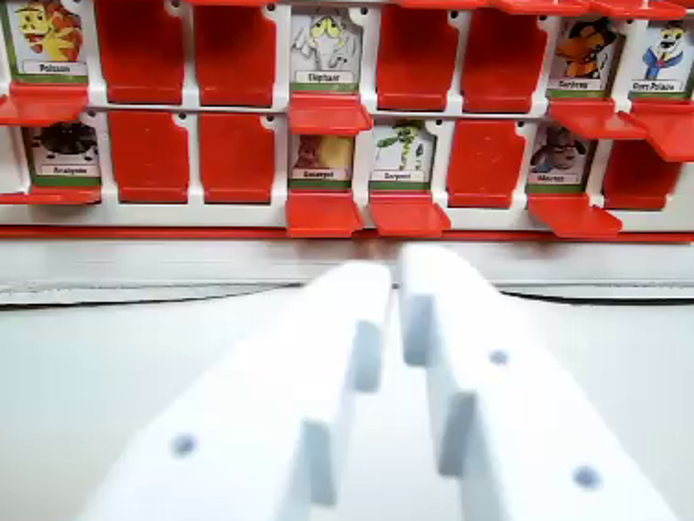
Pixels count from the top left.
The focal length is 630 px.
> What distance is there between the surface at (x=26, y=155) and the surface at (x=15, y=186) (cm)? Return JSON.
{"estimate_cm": 1.3}
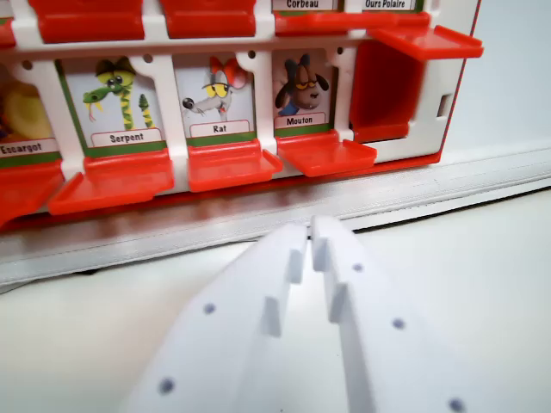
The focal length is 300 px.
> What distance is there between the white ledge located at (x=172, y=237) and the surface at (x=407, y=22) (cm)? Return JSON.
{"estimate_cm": 11.6}
